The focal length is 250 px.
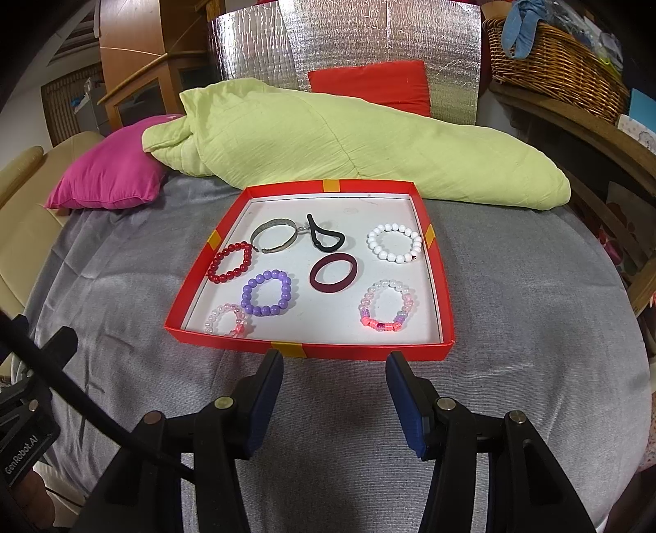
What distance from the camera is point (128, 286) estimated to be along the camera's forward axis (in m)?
0.290

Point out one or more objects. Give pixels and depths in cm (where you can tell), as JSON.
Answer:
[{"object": "shallow red tray", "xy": [312, 351], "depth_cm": 19.4}, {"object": "wicker basket", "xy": [552, 53]}, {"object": "yellow-green quilt", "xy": [349, 140], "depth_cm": 34.5}, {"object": "maroon ring", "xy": [333, 272]}, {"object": "silver bangle", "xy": [274, 234]}, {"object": "pink-and-clear strand", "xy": [385, 305]}]

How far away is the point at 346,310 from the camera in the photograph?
0.762ft

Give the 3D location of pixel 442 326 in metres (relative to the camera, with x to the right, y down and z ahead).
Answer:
(0.095, 0.033, 0.202)

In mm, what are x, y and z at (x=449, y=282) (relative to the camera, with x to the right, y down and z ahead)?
(124, -7, 249)

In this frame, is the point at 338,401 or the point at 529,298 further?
the point at 529,298

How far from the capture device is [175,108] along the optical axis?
587 mm

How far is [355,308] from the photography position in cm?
23.3

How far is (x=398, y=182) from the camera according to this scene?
1.124ft

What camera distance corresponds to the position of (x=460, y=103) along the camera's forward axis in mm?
640

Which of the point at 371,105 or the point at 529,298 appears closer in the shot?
the point at 529,298

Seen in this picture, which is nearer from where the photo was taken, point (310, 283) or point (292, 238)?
point (310, 283)

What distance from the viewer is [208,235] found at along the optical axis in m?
0.345

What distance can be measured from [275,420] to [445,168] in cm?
39.3

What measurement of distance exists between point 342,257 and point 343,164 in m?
0.189

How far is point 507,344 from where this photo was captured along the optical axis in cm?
19.5

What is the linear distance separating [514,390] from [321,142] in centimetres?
40.9

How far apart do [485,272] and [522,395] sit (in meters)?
0.147
